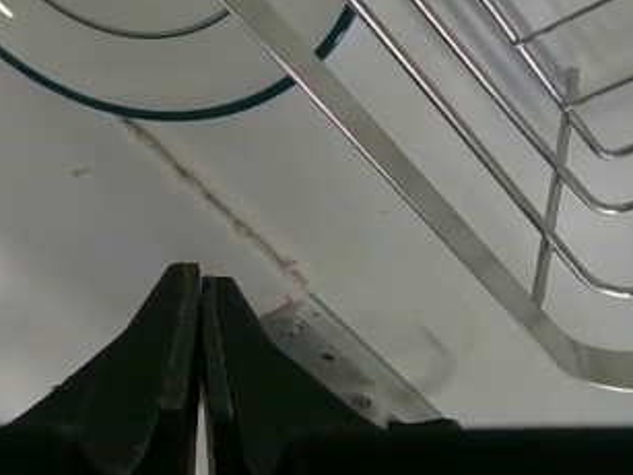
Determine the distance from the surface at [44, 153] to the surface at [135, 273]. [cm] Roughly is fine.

~9 cm

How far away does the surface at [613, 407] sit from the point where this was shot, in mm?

~443 mm

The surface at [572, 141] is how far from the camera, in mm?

~327 mm

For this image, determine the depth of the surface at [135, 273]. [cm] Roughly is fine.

~42 cm

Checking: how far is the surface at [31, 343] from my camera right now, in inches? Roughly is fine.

~19 in

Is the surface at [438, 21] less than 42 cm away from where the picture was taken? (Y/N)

Y

